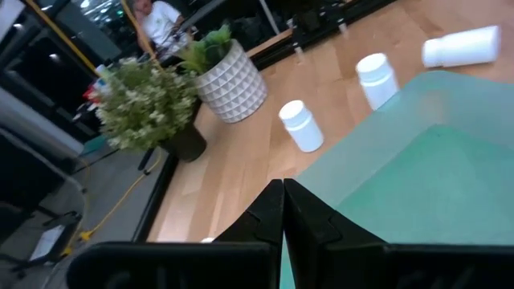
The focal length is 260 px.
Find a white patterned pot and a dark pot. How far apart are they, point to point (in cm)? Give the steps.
White patterned pot: pixel (233, 91), depth ~ 49.9 cm
Dark pot: pixel (186, 145), depth ~ 51.2 cm
Difference across the image ~ 14.0 cm
Depth difference = 51.2 - 49.9 = 1.3 cm
Total distance = sqrt(difference across the image**2 + depth difference**2) = sqrt(14.0**2 + 1.3**2) = 14.1 cm
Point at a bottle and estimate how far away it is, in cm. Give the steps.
Pixel: (468, 47)
Edge pixels: (459, 33), (465, 64)
Size in the image = sqrt((465 - 459)**2 + (64 - 33)**2) = 32 px
Real size ~ 3.9 cm
Distance = focal length * real size / size in the image = 260 * 3.9 / 32 = 31.7 cm
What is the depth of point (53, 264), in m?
2.424
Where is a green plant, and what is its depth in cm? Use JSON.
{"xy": [147, 100], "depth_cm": 40.6}
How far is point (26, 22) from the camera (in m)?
3.208
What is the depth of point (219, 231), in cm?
36.5
